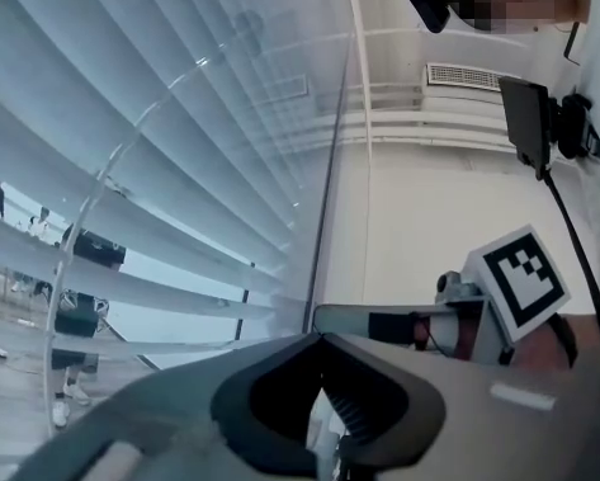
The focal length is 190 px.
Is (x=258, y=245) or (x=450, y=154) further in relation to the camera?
(x=450, y=154)

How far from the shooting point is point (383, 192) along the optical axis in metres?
1.642

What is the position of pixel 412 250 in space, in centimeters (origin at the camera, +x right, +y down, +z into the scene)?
(92.3, 9.1, 141.9)

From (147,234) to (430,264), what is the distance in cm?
170.9

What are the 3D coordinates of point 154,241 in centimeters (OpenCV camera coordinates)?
(-8.6, 0.2, 10.0)

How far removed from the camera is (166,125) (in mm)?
94

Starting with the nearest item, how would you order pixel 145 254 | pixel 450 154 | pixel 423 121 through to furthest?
pixel 145 254
pixel 423 121
pixel 450 154

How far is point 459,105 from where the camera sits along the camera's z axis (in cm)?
110.8

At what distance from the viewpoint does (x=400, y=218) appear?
5.006ft

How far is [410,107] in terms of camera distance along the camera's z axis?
149.2 centimetres

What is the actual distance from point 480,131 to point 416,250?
1338 mm

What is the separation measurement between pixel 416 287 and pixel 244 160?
1.587 m

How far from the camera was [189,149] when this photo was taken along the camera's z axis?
0.107 m

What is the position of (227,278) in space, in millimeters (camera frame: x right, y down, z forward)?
(-51, 27, 131)

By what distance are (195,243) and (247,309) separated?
63 millimetres

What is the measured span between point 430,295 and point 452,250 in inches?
17.04

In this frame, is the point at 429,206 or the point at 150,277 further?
the point at 429,206

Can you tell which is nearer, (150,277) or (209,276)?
(150,277)

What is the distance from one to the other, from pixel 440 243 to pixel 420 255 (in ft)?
0.750

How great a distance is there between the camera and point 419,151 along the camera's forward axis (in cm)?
172.5

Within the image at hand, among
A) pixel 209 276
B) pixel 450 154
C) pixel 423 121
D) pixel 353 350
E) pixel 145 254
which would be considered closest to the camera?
pixel 353 350

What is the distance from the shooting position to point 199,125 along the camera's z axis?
4.25 inches

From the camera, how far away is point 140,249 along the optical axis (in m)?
0.093
